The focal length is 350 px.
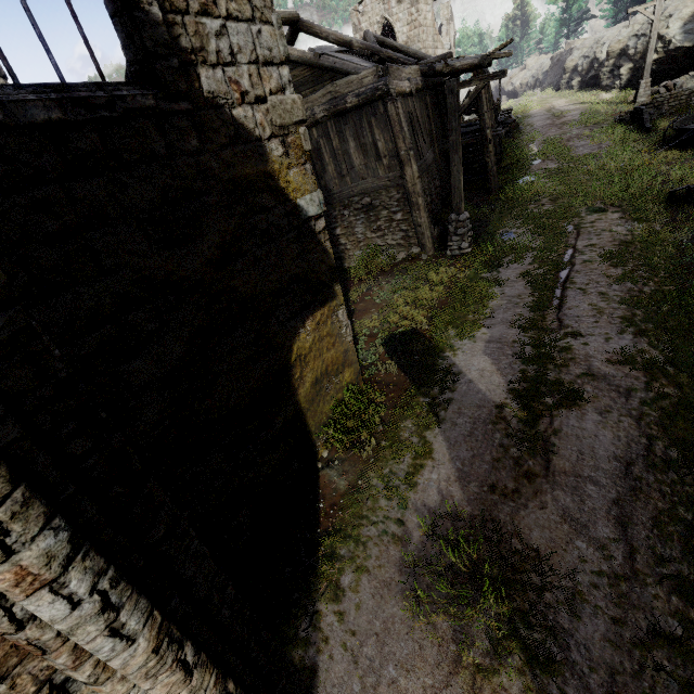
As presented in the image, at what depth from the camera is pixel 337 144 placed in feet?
37.7

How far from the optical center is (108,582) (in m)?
1.60

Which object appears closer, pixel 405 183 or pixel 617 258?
pixel 617 258

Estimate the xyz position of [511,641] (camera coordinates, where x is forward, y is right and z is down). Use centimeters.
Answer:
(388, 184, 329)

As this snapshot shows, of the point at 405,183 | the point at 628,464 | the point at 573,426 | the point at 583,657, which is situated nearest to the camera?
the point at 583,657

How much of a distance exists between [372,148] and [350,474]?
1005 centimetres

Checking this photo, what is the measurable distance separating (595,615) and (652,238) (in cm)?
896

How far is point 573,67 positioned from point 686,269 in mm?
40842

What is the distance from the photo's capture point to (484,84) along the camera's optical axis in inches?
361

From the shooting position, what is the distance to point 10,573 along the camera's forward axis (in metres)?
1.29

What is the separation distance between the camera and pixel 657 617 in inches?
142

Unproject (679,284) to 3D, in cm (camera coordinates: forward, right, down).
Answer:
(775, 742, -139)

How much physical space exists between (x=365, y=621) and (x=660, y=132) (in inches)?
866

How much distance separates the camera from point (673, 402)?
18.1ft

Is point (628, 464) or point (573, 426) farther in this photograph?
point (573, 426)

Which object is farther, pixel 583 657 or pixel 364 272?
pixel 364 272

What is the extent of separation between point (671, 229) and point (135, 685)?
13.6 m

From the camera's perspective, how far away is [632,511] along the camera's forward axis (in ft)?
14.7

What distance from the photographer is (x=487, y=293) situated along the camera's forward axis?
8.99 m

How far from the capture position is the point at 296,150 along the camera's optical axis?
5.23m

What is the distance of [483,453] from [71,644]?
535 centimetres

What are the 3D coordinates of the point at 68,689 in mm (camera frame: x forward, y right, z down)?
(1711, -1371, 1687)

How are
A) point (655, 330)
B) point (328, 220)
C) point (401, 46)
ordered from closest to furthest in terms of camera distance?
point (655, 330)
point (328, 220)
point (401, 46)
